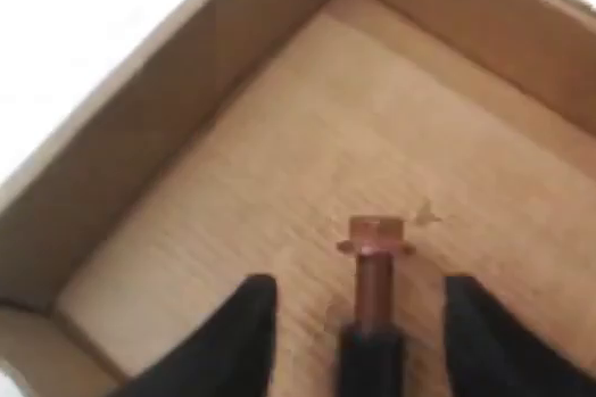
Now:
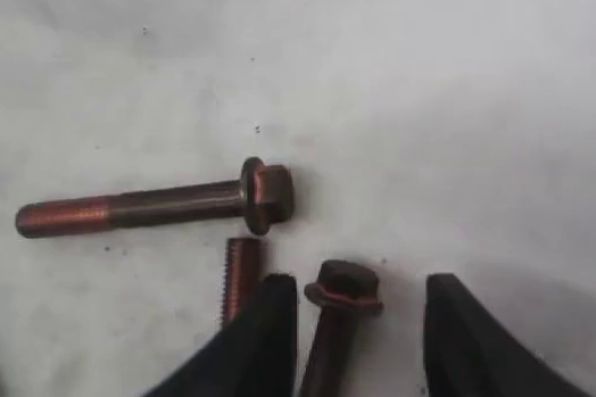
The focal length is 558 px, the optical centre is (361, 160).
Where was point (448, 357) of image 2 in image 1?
on the gripper
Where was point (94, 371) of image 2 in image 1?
out of view
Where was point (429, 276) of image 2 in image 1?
on the gripper
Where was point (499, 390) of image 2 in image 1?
on the gripper
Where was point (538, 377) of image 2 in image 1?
on the gripper
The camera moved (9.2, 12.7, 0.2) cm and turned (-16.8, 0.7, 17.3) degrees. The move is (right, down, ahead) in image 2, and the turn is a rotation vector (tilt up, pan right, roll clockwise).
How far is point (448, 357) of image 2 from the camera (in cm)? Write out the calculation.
Same point in image 1: it moves with the camera, so can't triangulate
Estimated depth ≈ 9.8 cm
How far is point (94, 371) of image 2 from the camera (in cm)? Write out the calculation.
Same point in image 1: out of view, so can't triangulate
Estimated depth ≈ 15.1 cm
